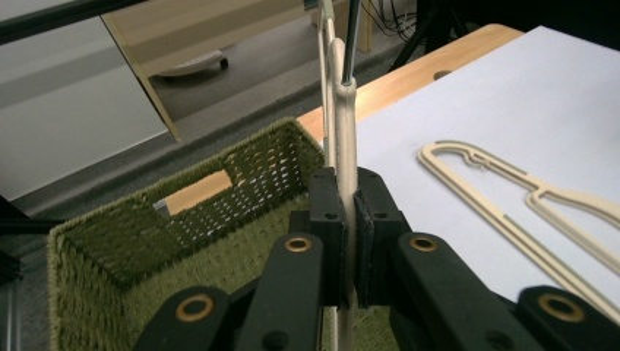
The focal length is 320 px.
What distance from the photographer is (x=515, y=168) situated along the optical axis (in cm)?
41.5

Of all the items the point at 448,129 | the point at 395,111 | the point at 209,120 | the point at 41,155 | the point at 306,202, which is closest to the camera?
the point at 306,202

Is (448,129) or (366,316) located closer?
(366,316)

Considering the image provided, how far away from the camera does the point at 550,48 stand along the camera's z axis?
59.1 cm

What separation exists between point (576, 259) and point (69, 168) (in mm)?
1624

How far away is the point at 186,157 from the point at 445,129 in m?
1.21

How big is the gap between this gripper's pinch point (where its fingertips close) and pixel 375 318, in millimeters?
250

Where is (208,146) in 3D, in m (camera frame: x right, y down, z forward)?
(-0.467, -0.131, 1.449)

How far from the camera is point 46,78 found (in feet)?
3.58

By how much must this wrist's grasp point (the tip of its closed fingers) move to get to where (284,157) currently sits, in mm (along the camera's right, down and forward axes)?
(-41, -29, 269)

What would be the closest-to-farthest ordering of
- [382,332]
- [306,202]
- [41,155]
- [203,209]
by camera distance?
[382,332] → [203,209] → [306,202] → [41,155]

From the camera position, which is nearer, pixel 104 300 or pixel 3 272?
pixel 104 300

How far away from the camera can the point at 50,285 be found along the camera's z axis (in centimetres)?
24.9

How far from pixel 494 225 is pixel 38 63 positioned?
1.39 meters

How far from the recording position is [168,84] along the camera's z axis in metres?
1.84

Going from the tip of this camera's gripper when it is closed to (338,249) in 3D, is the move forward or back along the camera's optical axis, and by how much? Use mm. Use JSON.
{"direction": "back", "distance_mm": 34}

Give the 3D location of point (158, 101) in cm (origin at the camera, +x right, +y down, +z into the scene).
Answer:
(-65.4, -31.9, 136.1)

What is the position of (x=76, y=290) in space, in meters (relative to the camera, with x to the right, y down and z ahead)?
(-0.202, 0.099, 0.272)

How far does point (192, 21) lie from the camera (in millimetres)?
1264

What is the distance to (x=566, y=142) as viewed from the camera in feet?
1.45

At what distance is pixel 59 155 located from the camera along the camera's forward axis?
1264 millimetres

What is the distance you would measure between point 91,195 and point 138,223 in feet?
4.10

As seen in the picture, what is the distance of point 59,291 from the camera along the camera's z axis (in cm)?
25.0

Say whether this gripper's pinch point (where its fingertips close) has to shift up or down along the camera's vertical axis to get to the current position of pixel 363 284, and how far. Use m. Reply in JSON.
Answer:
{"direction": "down", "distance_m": 0.021}

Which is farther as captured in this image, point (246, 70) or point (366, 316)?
point (246, 70)

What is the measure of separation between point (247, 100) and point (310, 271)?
65.88 inches

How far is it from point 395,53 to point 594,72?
53.75 inches
